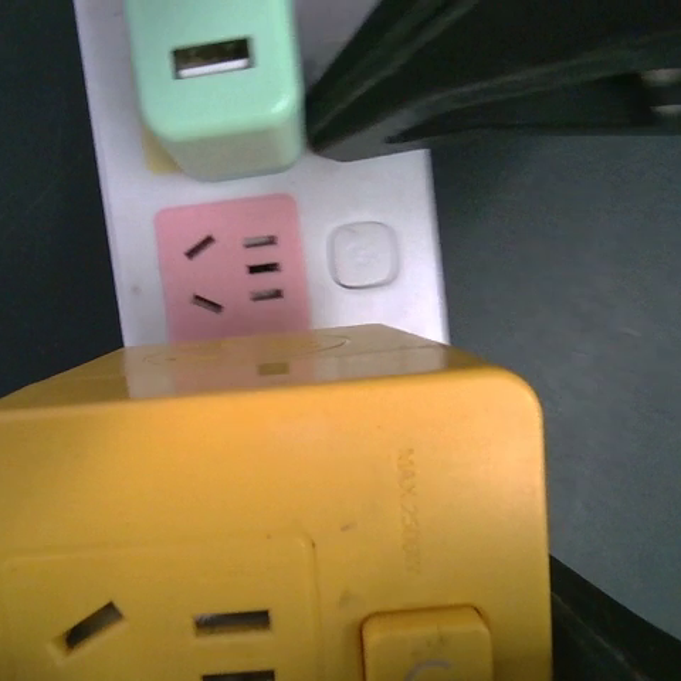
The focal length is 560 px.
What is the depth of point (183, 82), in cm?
8.4
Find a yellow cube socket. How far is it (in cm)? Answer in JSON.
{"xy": [297, 507], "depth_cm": 5.5}
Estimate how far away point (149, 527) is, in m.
0.06
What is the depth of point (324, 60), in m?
0.12
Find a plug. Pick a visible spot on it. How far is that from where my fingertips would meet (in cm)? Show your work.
Where the fingertips would meet: pixel (271, 537), depth ≈ 9.6 cm
Plug: pixel (217, 70), depth ≈ 8.5 cm
Forward = object depth − fingertip depth = 8.5 − 9.6 = -1.1 cm
Right of the fingertips ≈ -0.8 cm
Down from the fingertips ≈ -7.5 cm
Distance = √(forward² + right² + down²) = √((-1.1)² + (-0.8)² + (-7.5)²) = 7.6 cm
